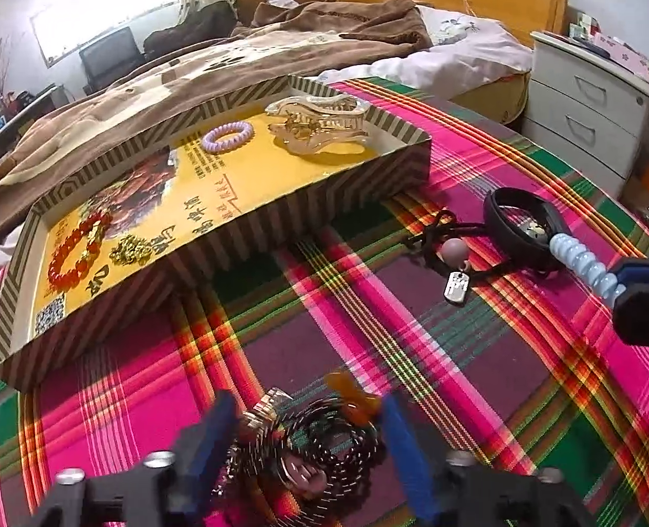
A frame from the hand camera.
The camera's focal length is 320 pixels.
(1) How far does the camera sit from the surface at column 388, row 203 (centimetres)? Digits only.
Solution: 20.1
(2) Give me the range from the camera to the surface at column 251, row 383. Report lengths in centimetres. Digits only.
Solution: 13.2
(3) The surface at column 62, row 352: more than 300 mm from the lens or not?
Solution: No
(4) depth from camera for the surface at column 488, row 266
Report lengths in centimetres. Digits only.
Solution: 15.9
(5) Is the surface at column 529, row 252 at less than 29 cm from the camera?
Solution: Yes
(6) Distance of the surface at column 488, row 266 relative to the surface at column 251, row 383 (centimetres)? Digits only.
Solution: 13.4
